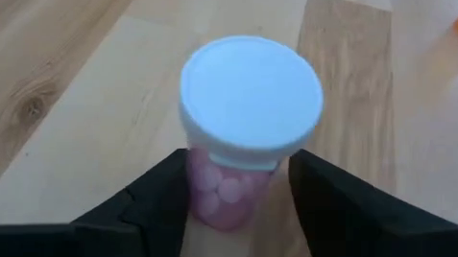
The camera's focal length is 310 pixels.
Prompt: What's the white cap at (251, 91)'s width? Use cm. Digits only.
Response: 2.5

Prompt: Find the distance between the white cap at (251, 91) and the camera. Use cm. Digits only.
Response: 5.7

